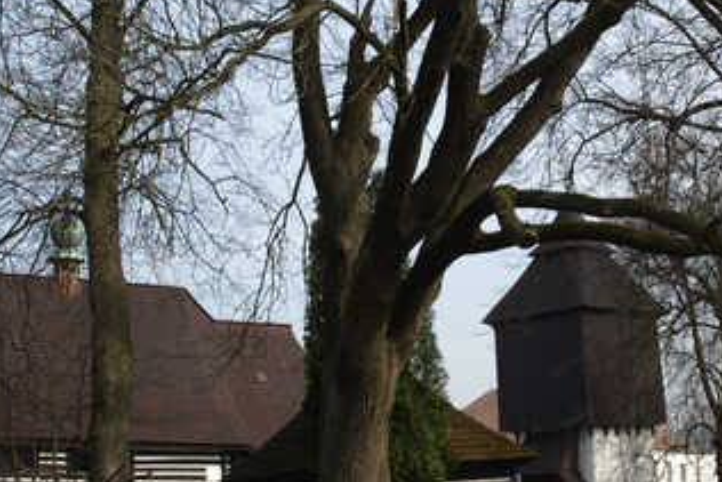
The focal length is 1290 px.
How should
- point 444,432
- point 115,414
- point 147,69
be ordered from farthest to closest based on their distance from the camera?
point 444,432 → point 115,414 → point 147,69

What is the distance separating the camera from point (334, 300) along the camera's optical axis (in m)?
13.4

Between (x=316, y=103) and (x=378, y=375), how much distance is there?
10.2 ft

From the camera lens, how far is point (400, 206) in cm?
1181

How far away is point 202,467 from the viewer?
1333 inches

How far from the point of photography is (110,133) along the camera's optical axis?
10.0 metres

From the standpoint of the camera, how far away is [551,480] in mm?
55436

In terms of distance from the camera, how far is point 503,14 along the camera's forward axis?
12.0 metres

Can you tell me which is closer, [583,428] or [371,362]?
[371,362]

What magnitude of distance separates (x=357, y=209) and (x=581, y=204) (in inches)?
106

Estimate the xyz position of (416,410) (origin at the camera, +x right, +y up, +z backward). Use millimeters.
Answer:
(869, -2627, -19968)

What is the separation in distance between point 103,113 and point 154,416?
24.0m

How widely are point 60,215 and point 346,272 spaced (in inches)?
120

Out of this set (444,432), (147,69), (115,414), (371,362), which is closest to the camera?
(147,69)

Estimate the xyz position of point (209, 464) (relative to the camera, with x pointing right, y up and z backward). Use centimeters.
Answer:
(-400, -590, -3399)

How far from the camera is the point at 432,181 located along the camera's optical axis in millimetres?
11908

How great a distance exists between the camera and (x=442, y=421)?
66.9 ft

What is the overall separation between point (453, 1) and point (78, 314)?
76.5 ft

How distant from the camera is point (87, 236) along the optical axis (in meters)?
14.8

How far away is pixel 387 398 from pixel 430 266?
143 cm

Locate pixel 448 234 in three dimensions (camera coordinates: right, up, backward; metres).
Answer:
(0.81, 0.06, -11.80)

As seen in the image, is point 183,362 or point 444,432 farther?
point 183,362

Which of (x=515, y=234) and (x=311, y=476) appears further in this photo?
(x=311, y=476)
